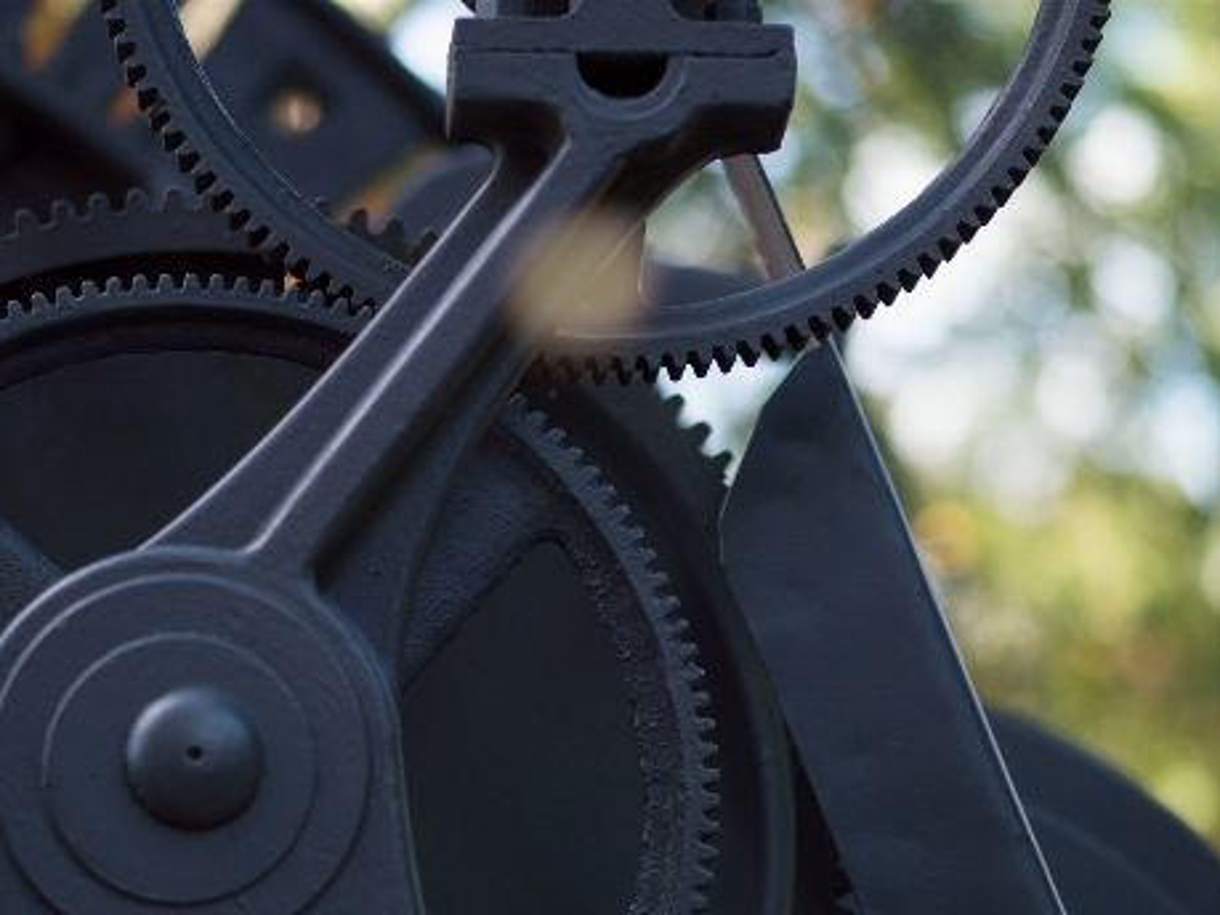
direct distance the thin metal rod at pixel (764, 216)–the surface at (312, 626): 0.40 m
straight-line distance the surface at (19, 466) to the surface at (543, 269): 0.32 m
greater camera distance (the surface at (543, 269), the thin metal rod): the thin metal rod
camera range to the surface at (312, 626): 1.39 m
